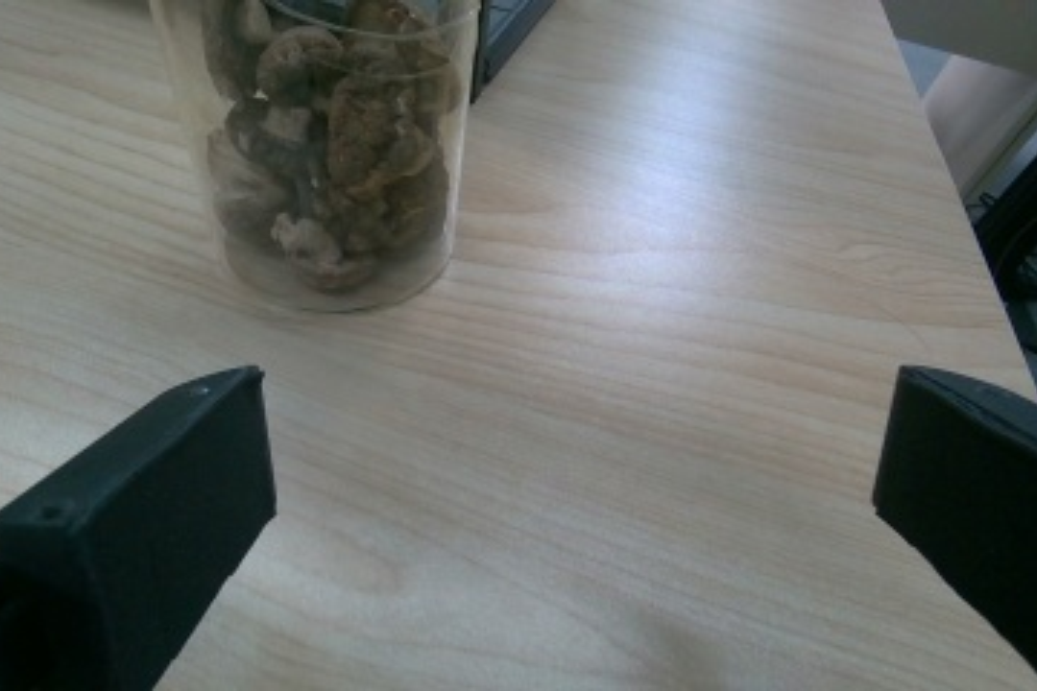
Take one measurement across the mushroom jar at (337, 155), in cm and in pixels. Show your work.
Real size ≈ 5.9 cm
Edges: (194, 155), (459, 155)
Apparent size = 459 − 194 = 265 px
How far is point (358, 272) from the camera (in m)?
0.152
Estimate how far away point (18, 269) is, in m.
0.152
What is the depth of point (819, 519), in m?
0.140
